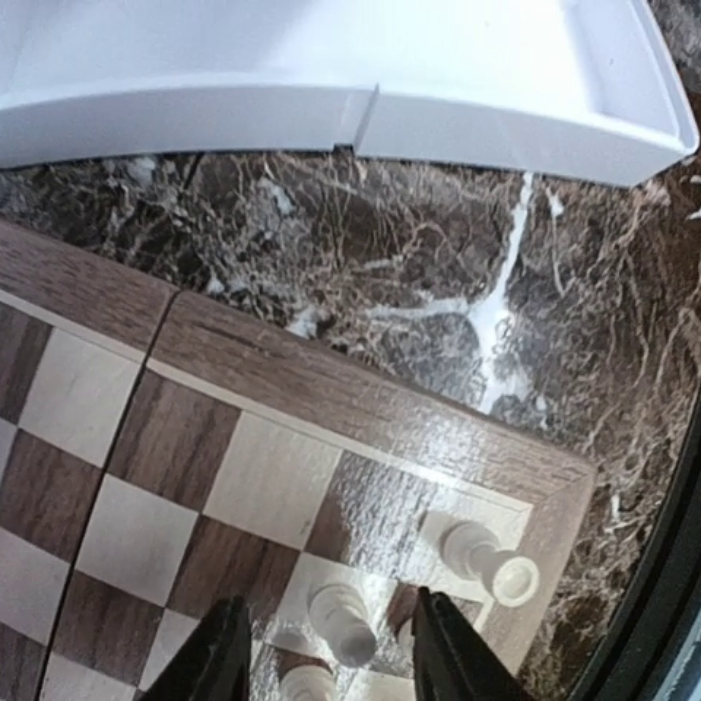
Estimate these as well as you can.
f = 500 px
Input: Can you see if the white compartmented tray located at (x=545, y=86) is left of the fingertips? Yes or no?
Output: No
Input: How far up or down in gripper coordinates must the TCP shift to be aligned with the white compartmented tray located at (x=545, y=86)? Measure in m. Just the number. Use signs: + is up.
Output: 0.119
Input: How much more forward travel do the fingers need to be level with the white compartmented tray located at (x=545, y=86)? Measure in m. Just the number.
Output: 0.151
